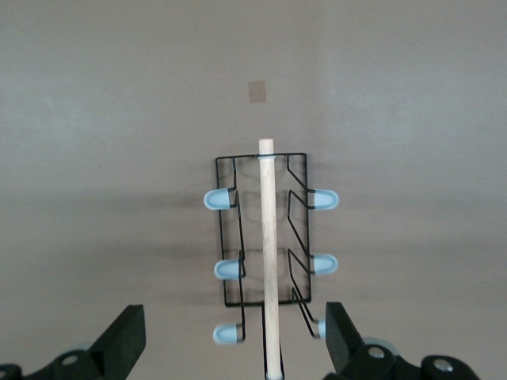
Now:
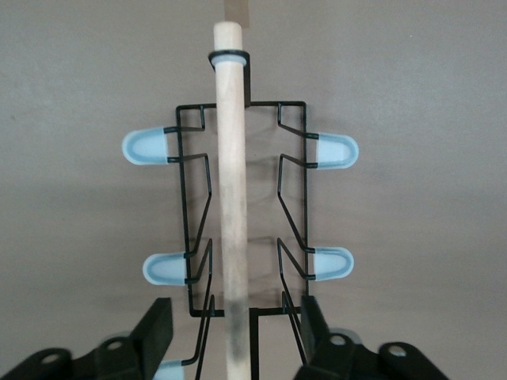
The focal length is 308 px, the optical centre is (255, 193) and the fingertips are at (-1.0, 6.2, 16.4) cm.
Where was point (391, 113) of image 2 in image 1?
[367, 159]
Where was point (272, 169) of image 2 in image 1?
[283, 199]
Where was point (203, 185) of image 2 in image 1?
[234, 212]
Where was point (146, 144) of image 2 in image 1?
[217, 198]
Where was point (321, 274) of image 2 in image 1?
[318, 271]
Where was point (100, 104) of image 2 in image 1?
[161, 156]
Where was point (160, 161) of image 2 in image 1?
[225, 207]
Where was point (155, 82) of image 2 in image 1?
[200, 140]
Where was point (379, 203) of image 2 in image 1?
[359, 222]
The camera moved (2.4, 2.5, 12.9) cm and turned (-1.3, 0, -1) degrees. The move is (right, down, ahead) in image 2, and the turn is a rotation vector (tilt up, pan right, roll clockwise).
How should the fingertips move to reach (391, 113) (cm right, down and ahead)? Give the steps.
Match in image 1: (367, 159)
Lens distortion: small
With the camera's turn undone = (367, 159) rotated by (1.3, 0, 1) degrees = (368, 154)
Shift in y = 154 - 113 = 41 px
Pixels from centre = 154 - 193 = -39 px
Depth = (focal length × move down - pixels from centre × move ahead) / shift = (308 × 2.5 - (-39) × 12.9) / 41 = (770 - (-503.1)) / 41 = 1273.1 / 41 = 31.1 cm
Right of the camera = (x - centre x) × depth / focal length = (391 - 255) × 31.1 / 308 = 13.7 cm
Down from the camera = (y - centre y) × depth / focal length = (113 - 193) × 31.1 / 308 = -8.1 cm
Offset = (right, down, depth) - fingertips = (13.7, -8.1, 31.1) - (-1.0, 6.2, 16.4) = (14.7, -14.3, 14.7) cm
Is that point where the fingertips would close? no
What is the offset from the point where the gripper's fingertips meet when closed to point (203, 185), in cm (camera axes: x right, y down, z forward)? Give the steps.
Match in image 1: (234, 212)
Lens distortion: small
With the camera's turn undone = (234, 212) rotated by (1.3, 0, 1) degrees = (234, 205)
Shift in x = 234 - 203 = 31 px
Pixels from centre = 234 - 255 = -21 px
Depth = (focal length × move right - pixels from centre × move ahead) / shift = (308 × 2.4 - (-21) × 12.9) / 31 = (739.2 - (-270.9)) / 31 = 1010.1 / 31 = 32.6 cm
Right of the camera = (x - centre x) × depth / focal length = (203 - 255) × 32.6 / 308 = -5.5 cm
Down from the camera = (y - centre y) × depth / focal length = (185 - 193) × 32.6 / 308 = -0.8 cm
Offset = (right, down, depth) - fingertips = (-5.5, -0.8, 32.6) - (-1.0, 6.2, 16.4) = (-4.5, -7.0, 16.2) cm
Is that point where the fingertips would close? no
